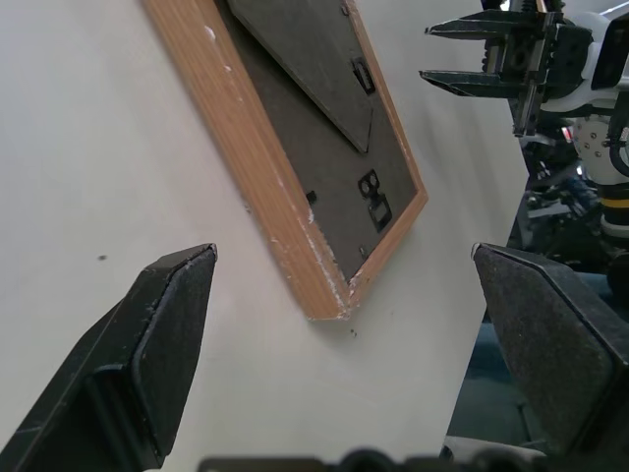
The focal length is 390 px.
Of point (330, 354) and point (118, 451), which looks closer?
point (118, 451)

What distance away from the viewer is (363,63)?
0.230 metres

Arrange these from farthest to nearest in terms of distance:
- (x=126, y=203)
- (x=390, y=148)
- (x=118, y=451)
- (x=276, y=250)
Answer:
(x=390, y=148) > (x=276, y=250) > (x=126, y=203) > (x=118, y=451)

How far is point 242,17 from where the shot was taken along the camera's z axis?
145 millimetres

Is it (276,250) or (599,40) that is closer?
(276,250)

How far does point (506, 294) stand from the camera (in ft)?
0.292

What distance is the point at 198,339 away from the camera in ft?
0.296

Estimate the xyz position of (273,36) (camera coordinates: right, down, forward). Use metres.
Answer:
(-0.017, -0.083, 0.159)

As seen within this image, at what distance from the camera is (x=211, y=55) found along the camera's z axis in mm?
137

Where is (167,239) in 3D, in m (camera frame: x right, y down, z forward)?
(-0.049, 0.001, 0.129)

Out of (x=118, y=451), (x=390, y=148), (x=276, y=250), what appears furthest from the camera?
(x=390, y=148)

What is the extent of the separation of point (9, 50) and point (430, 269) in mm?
247

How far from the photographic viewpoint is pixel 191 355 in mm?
85

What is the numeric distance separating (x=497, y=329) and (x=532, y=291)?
0.051 ft

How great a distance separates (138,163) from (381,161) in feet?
0.467

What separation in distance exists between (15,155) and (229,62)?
0.243ft

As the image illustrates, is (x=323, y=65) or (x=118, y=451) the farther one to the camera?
(x=323, y=65)

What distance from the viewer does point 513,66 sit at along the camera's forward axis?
0.789ft

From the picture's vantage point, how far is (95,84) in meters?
0.121

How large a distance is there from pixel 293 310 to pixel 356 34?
16.8 centimetres

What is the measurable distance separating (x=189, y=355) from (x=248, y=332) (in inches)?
2.43

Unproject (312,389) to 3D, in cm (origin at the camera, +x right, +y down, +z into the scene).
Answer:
(-0.1, 6.4, 16.3)

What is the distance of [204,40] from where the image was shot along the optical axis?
0.136 metres
